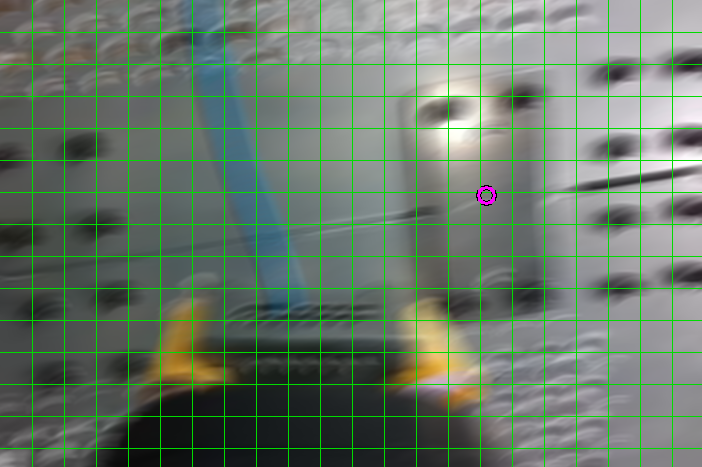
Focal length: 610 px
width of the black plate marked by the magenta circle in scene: 5.1 cm
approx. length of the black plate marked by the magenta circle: 9.9 cm
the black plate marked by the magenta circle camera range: 24.8 cm
